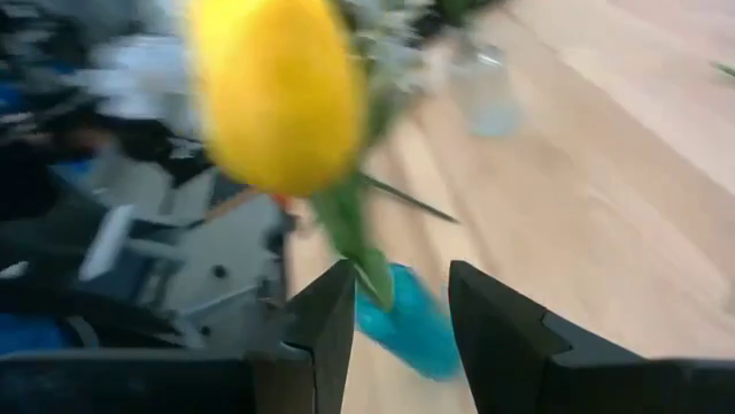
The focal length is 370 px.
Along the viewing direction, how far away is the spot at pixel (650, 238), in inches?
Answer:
11.8 inches
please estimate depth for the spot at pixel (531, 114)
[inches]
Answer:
17.1 inches
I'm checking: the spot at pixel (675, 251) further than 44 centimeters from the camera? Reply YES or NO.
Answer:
NO
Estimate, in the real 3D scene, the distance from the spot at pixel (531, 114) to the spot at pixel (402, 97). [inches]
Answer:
8.1 inches
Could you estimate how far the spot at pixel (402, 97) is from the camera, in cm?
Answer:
57.3 centimeters
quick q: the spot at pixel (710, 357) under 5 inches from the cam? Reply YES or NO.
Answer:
NO
